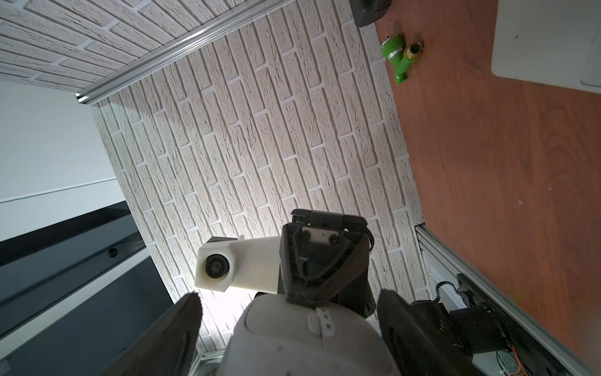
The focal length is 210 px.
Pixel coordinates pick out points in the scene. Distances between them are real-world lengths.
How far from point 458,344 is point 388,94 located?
55.1 cm

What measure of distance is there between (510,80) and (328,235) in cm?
24.5

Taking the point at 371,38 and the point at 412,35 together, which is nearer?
the point at 412,35

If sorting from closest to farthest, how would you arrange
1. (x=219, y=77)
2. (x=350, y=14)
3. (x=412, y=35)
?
(x=412, y=35)
(x=350, y=14)
(x=219, y=77)

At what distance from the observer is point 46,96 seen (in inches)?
25.87

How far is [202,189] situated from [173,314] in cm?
69.9

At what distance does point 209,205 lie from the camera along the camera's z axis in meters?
0.737

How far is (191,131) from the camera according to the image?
0.694m

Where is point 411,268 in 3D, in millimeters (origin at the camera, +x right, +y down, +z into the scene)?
(395, 254, 685)

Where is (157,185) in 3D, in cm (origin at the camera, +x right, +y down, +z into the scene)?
(-46.8, 0.1, 74.7)

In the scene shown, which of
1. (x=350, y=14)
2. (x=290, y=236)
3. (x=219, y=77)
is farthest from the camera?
(x=219, y=77)

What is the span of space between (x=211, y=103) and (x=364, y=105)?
473mm

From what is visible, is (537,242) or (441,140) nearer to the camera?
(537,242)

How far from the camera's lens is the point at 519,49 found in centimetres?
19.6

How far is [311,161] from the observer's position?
0.666 metres

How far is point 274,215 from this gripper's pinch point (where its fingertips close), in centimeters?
62.3

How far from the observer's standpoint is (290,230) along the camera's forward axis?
0.577ft

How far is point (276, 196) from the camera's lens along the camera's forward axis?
701 millimetres

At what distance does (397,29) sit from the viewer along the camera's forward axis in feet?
1.321

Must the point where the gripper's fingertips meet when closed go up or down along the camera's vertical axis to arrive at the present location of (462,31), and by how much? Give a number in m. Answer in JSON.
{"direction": "up", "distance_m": 0.225}

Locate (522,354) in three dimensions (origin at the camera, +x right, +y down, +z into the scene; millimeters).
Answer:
(359, 244, 325)

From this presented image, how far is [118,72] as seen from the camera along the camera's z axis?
2.195 feet

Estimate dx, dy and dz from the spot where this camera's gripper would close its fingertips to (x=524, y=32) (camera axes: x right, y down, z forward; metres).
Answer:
(0.209, -0.177, 0.093)

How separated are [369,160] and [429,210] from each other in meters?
0.203

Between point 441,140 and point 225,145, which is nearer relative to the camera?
point 441,140

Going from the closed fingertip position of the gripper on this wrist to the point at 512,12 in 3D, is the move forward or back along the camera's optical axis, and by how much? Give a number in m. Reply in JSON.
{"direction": "forward", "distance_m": 0.097}

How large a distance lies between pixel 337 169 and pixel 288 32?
39.7 cm
